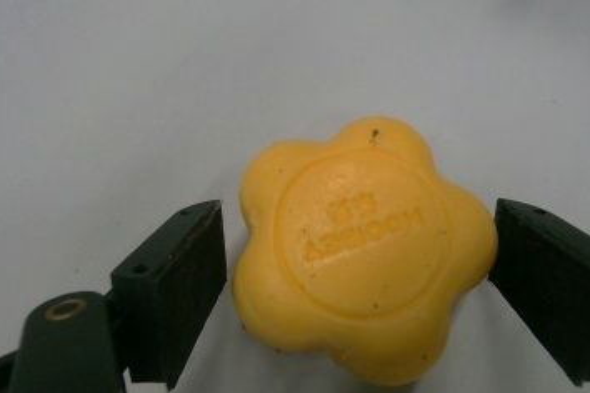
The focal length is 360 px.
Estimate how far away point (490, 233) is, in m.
0.085
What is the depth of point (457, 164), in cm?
12.2
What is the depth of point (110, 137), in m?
0.128
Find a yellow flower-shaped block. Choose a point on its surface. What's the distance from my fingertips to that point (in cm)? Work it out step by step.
Where the fingertips would meet: pixel (350, 224), depth: about 11.4 cm
Yellow flower-shaped block: pixel (372, 245), depth: about 7.9 cm
Forward = object depth - fingertip depth = 7.9 - 11.4 = -3.5 cm
Right of the fingertips: about 0.2 cm
Down from the fingertips: about 0.2 cm
Total distance = sqrt(forward^2 + right^2 + down^2) = sqrt((-3.5)^2 + 0.2^2 + 0.2^2) = 3.5 cm
